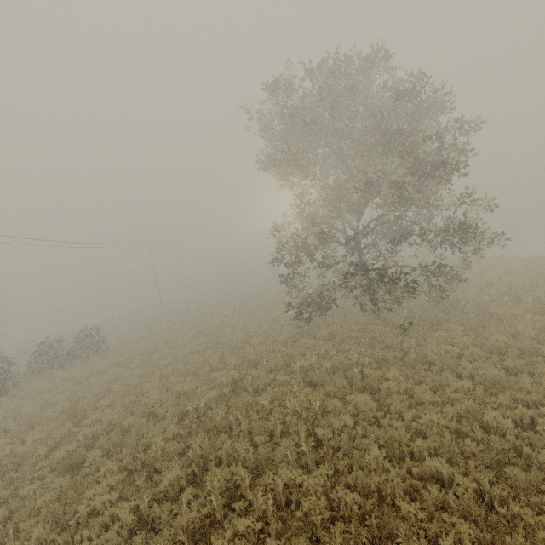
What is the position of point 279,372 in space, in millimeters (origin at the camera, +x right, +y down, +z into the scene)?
(325, 4487, 12219)

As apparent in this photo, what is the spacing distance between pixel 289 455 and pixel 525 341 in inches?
355

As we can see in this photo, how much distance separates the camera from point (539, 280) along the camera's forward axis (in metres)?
16.2

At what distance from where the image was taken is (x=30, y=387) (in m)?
17.9

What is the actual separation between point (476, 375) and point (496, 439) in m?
2.77

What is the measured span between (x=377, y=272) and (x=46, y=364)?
24.9m

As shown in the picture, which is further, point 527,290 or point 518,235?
point 518,235

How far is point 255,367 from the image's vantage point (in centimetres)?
1342

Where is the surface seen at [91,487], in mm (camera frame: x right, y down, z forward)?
(-4869, 5785, 7332)

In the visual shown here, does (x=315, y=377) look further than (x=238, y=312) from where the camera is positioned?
No

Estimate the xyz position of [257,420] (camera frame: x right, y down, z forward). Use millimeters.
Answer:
(-466, 4621, 8523)

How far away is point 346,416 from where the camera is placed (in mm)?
7551

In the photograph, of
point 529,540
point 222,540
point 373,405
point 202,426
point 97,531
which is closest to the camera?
point 529,540

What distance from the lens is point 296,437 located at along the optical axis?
713 centimetres

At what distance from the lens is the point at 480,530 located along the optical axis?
15.5 ft

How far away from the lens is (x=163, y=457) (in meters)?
8.11

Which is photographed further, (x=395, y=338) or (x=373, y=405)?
(x=395, y=338)

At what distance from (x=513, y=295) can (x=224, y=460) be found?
1677 centimetres

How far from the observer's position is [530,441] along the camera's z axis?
18.9 ft

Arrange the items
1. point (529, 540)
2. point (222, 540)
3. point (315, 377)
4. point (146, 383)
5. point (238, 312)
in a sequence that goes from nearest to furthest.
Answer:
point (529, 540), point (222, 540), point (315, 377), point (146, 383), point (238, 312)

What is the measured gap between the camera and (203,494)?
6.21 metres

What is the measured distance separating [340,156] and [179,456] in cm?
1602

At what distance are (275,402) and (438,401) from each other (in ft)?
16.8
